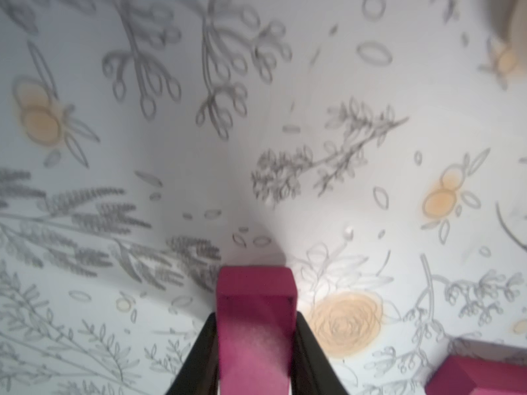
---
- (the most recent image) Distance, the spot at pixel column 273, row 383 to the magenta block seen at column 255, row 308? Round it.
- approx. 3 centimetres
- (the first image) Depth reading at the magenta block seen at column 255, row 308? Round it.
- approx. 8 centimetres
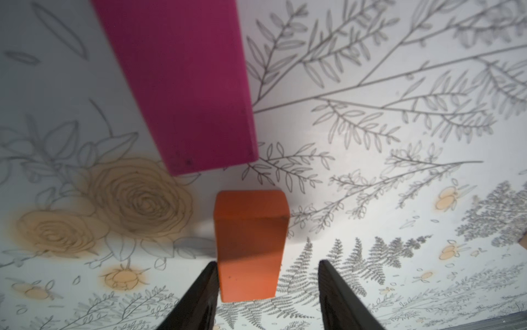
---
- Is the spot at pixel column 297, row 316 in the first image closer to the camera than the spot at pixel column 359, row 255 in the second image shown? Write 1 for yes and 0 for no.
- 1
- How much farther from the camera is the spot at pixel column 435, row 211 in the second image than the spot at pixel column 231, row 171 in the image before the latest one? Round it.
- 3 centimetres
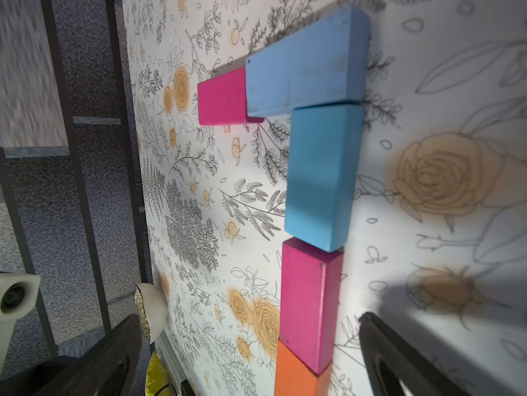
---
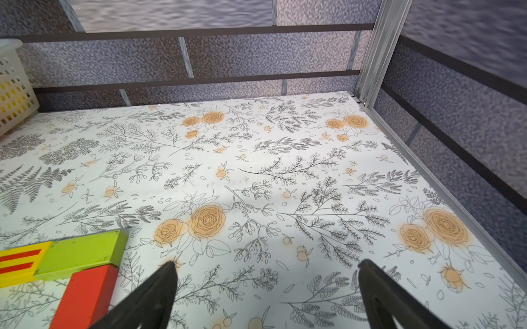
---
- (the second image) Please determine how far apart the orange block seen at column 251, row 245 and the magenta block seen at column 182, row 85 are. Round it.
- approx. 6 centimetres
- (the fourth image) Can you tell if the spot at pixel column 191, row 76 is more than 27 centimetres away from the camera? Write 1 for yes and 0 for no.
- 1
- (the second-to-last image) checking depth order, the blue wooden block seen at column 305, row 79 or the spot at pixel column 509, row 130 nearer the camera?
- the spot at pixel column 509, row 130
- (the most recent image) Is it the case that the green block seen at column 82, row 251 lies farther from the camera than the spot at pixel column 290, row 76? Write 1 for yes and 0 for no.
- 0
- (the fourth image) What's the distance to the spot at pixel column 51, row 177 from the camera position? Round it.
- approx. 25 centimetres
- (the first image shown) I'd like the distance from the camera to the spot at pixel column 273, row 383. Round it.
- approx. 9 centimetres
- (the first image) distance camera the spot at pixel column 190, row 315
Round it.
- approx. 9 centimetres
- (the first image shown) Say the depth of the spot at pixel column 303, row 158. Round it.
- approx. 8 centimetres
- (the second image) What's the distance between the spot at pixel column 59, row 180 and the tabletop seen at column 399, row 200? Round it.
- approx. 15 centimetres
